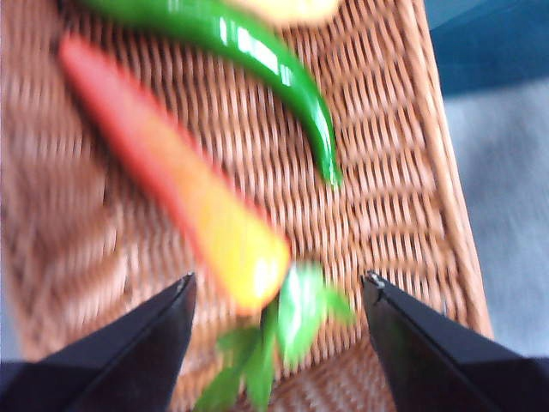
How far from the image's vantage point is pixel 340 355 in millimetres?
80

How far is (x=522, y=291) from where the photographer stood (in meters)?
0.289

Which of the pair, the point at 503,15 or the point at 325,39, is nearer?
the point at 325,39

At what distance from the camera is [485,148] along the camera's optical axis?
0.283m

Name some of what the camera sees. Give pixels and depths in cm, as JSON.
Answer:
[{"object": "orange-red carrot", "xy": [180, 181], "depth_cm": 17.5}, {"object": "long green vegetable", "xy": [266, 60], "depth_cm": 19.6}, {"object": "woven basket", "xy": [394, 198], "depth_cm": 21.5}]

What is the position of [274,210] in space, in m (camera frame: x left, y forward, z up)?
(0.004, 0.220, -0.002)

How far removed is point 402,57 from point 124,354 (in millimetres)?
188

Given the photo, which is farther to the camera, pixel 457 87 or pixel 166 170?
pixel 457 87

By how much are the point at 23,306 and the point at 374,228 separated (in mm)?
171

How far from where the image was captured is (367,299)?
4.18 inches

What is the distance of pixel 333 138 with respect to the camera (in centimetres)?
21.9

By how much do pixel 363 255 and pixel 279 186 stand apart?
65 mm

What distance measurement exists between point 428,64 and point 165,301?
0.568ft

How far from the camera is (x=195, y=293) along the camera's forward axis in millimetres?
110

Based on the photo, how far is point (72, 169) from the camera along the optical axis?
0.547 feet

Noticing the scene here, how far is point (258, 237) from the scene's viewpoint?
0.576ft

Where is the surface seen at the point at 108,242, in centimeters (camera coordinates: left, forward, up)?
(8.0, 18.2, -1.7)

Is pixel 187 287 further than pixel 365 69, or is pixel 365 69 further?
pixel 365 69
